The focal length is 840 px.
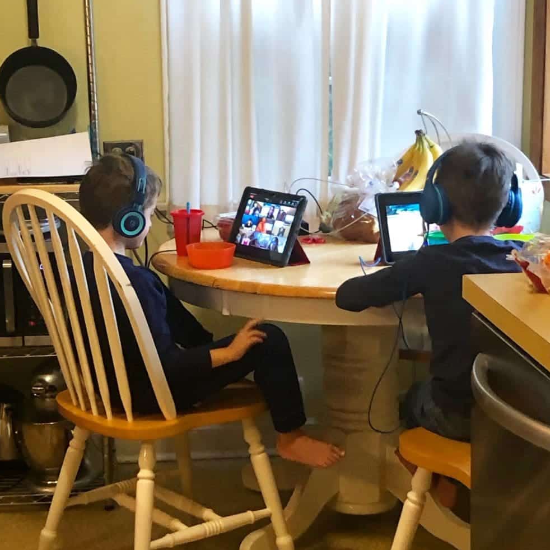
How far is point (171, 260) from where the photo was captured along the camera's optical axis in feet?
7.09

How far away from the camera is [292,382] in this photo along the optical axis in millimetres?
1978

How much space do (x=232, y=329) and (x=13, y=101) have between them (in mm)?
998

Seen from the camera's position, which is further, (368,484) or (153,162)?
(153,162)

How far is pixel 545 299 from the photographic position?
123 cm

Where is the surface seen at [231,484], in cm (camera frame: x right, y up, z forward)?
(-14, -66, 266)

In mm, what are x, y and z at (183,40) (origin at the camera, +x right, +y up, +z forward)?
(-278, 717, 2576)

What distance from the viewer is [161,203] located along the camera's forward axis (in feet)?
8.85

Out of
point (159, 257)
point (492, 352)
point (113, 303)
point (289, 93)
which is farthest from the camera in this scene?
point (289, 93)

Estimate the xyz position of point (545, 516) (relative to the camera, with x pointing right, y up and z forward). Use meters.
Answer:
(0.33, -0.30, 1.04)

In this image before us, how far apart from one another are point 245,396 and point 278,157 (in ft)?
3.00

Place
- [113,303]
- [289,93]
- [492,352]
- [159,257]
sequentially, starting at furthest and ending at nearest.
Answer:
[289,93], [159,257], [113,303], [492,352]

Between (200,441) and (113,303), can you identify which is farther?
(200,441)

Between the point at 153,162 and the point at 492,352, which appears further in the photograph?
the point at 153,162

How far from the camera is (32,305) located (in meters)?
2.42

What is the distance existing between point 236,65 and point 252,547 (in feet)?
4.62

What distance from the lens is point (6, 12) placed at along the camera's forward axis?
259cm

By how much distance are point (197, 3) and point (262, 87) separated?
1.05ft

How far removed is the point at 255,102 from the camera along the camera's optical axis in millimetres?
2626

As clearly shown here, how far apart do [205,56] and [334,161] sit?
51 centimetres

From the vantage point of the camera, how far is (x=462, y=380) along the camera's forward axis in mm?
1735

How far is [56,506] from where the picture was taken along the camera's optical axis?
2018 millimetres

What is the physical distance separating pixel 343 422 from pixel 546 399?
127 centimetres
